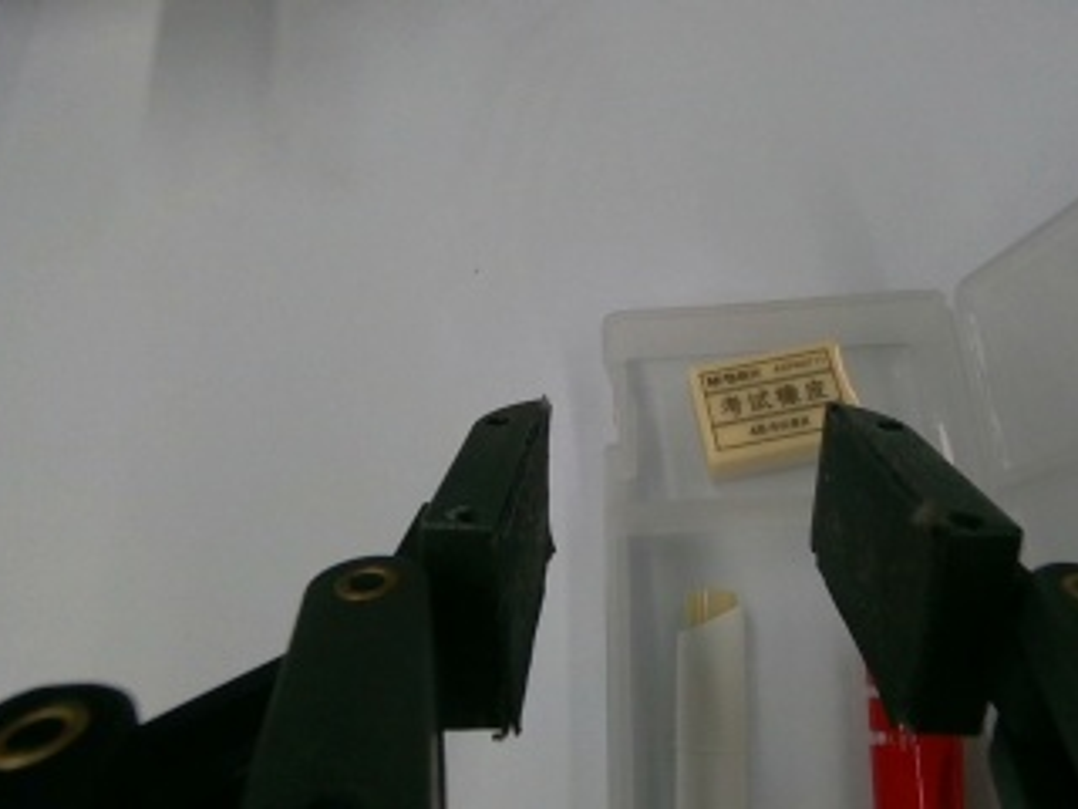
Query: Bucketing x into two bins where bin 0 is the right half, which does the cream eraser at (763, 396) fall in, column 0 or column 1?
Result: column 0
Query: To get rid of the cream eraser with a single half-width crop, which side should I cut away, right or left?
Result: right
